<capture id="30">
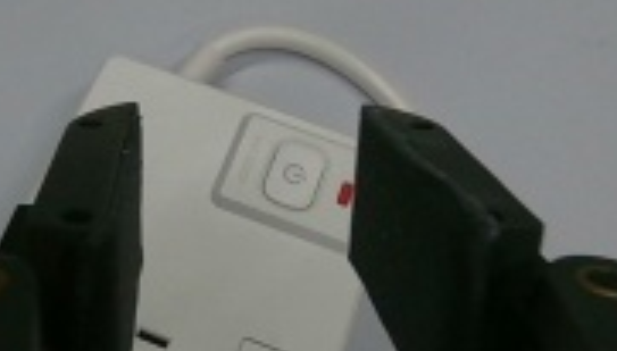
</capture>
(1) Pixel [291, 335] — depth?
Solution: Pixel [291, 335] appears at a camera distance of 17.8 centimeters.
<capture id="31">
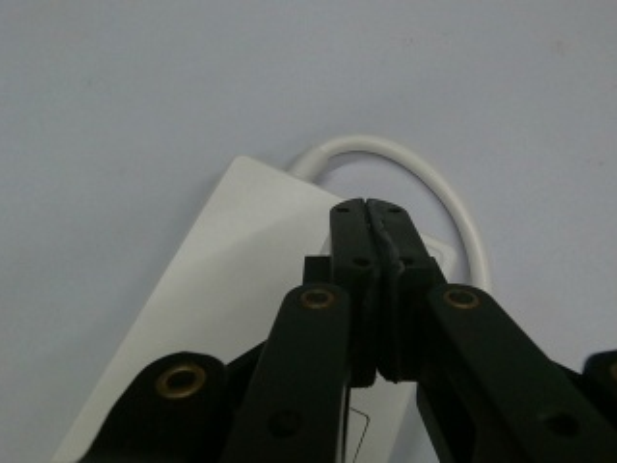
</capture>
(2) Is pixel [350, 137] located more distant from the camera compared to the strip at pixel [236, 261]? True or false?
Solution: True.
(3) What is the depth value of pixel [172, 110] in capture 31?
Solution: Looking through the camera, pixel [172, 110] in capture 31 is about 18.7 centimeters away.
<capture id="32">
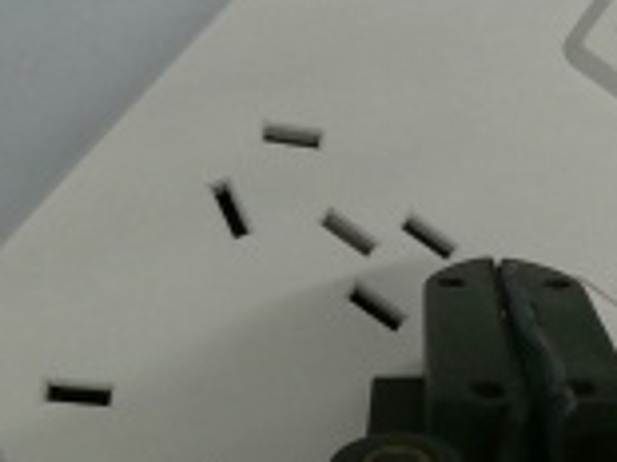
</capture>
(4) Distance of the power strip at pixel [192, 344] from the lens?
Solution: The z-distance from the camera to the power strip at pixel [192, 344] is 11.4 centimeters.
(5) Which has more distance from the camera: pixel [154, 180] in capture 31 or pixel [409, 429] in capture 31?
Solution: Between pixel [409, 429] in capture 31 and pixel [154, 180] in capture 31, the greater distance from the camera belongs to pixel [154, 180] in capture 31.
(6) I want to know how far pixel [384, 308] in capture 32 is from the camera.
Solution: Along the camera's viewing axis, pixel [384, 308] in capture 32 is 11.7 centimeters out.
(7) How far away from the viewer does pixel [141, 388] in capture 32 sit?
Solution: The distance between the camera and pixel [141, 388] in capture 32 comes out to 11.1 centimeters.
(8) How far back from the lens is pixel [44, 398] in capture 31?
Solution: Pixel [44, 398] in capture 31 appears at a camera distance of 14.7 centimeters.
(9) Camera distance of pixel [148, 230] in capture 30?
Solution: Pixel [148, 230] in capture 30 has a depth from the camera of 18.3 centimeters.
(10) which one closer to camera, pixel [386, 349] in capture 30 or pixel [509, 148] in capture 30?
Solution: When pixel [386, 349] in capture 30 and pixel [509, 148] in capture 30 are compared by distance to the camera, the closer is pixel [386, 349] in capture 30.
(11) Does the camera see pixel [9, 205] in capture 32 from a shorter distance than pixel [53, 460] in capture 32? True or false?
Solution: False.
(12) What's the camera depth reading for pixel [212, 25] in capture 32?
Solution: The distance between the camera and pixel [212, 25] in capture 32 comes out to 13.1 centimeters.
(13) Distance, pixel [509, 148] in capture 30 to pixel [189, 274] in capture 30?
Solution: The direct distance between pixel [509, 148] in capture 30 and pixel [189, 274] in capture 30 works out to 11.3 centimeters.
